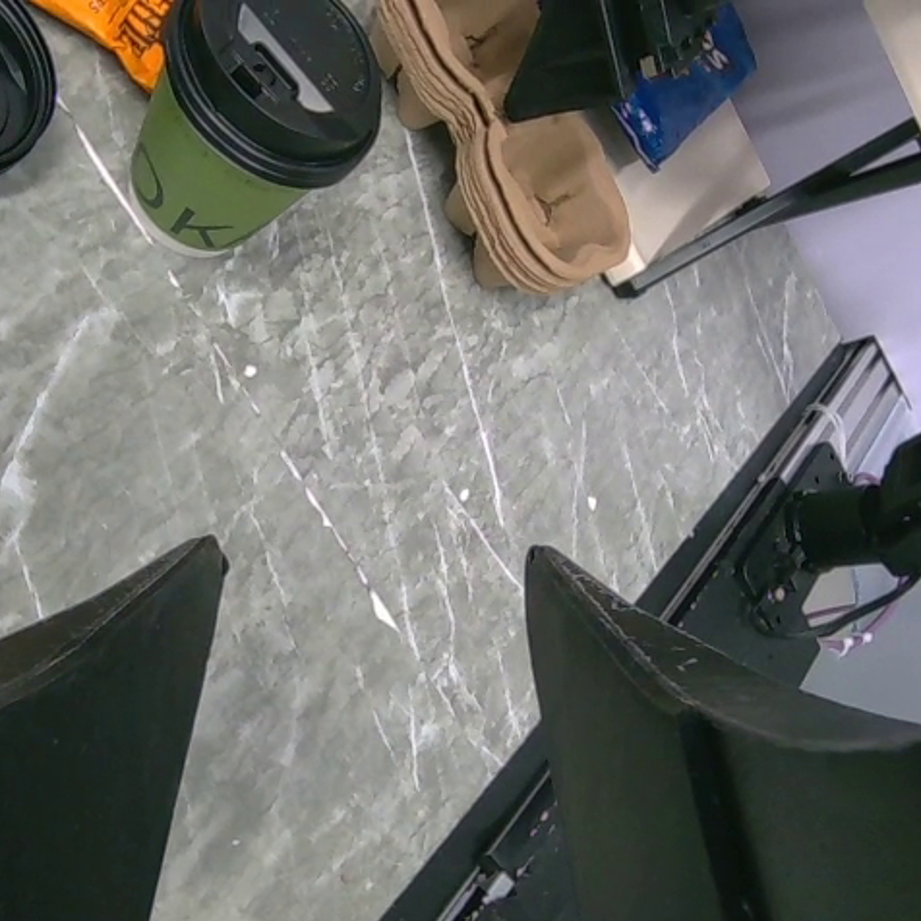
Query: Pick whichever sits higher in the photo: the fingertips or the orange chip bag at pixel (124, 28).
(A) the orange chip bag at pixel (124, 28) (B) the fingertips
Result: (A)
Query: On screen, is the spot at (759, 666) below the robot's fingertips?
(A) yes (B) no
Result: (A)
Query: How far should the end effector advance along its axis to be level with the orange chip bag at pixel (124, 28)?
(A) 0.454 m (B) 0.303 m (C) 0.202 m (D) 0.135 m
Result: (B)
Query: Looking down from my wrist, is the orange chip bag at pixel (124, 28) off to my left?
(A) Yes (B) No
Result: (A)
